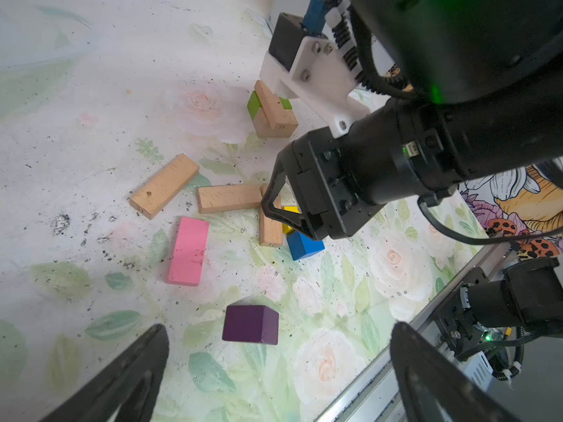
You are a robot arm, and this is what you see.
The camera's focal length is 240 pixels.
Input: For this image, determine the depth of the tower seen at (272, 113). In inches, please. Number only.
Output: 12.8
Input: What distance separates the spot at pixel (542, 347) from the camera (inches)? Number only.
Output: 18.4
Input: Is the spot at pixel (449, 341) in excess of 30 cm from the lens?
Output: Yes
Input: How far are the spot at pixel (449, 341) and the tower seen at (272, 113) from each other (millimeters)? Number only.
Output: 402
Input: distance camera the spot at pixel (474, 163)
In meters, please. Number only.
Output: 0.114
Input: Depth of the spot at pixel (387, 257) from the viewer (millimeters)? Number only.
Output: 377
